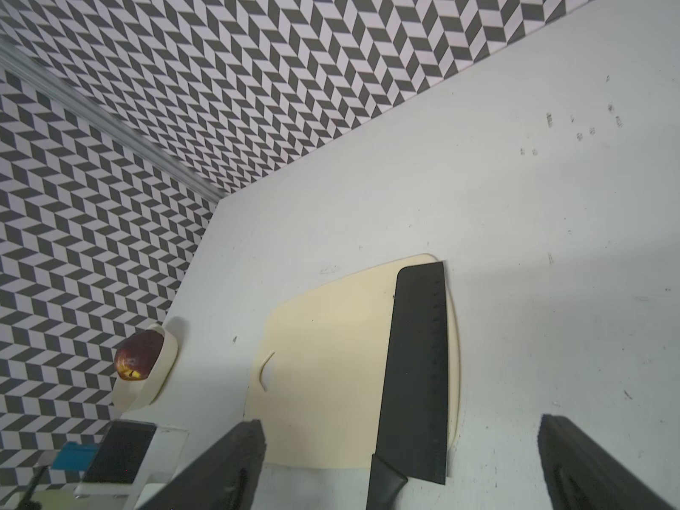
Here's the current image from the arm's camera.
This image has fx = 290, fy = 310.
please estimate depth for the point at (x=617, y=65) Estimated at 26.3 centimetres.
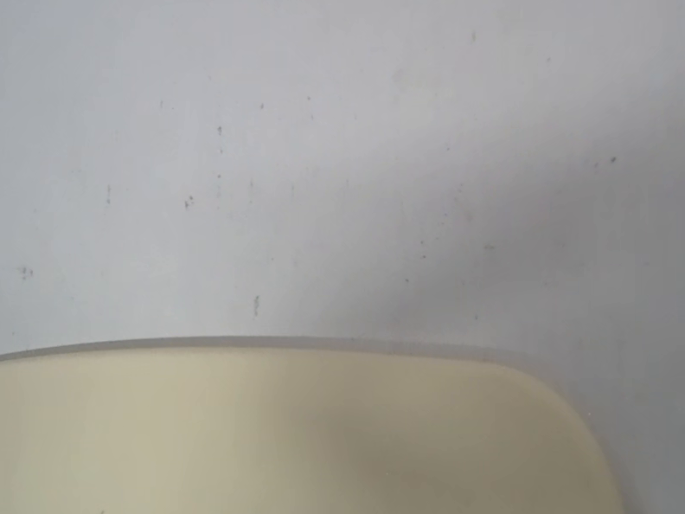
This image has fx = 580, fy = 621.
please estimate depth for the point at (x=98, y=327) Estimated at 18.2 centimetres.
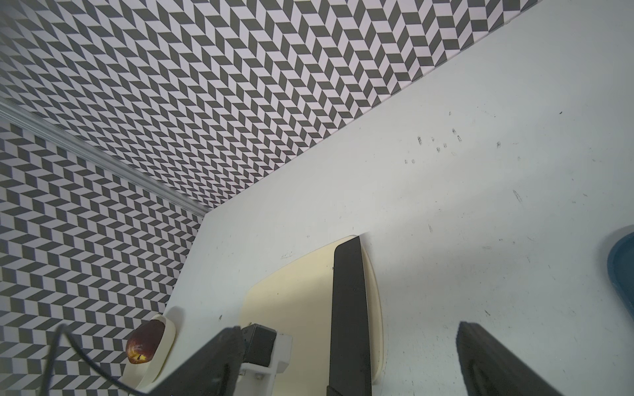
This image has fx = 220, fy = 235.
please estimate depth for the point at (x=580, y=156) Estimated at 22.2 centimetres.
